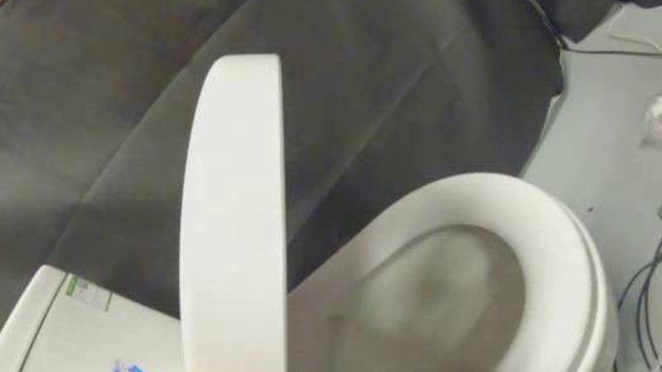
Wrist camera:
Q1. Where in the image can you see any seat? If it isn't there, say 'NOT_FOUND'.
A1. 546,283

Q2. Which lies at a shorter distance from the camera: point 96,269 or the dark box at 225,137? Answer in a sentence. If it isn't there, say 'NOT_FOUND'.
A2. NOT_FOUND

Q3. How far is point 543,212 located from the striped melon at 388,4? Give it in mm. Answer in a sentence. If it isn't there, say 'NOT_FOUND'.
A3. NOT_FOUND

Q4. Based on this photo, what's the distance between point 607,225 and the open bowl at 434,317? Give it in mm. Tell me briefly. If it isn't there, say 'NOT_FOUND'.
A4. Around 422 millimetres.

